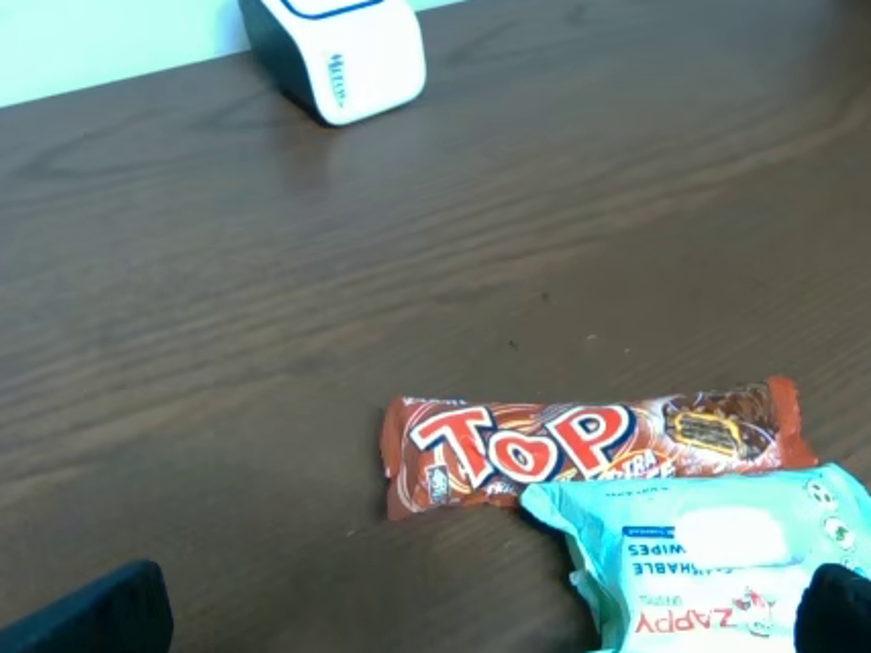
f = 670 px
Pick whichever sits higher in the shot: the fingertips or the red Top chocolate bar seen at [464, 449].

the red Top chocolate bar seen at [464, 449]

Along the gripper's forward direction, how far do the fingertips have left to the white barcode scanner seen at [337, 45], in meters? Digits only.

0.39

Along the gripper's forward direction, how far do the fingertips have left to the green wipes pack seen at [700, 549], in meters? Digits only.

0.09

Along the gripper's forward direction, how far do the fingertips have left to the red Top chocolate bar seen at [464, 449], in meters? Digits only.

0.15

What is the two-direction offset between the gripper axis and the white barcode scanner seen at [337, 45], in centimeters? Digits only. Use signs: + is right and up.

[-9, 7]

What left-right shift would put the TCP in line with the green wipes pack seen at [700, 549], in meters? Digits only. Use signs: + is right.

0.07

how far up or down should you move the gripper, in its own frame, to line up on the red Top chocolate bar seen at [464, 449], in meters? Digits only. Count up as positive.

-0.07

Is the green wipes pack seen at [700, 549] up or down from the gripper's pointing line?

down

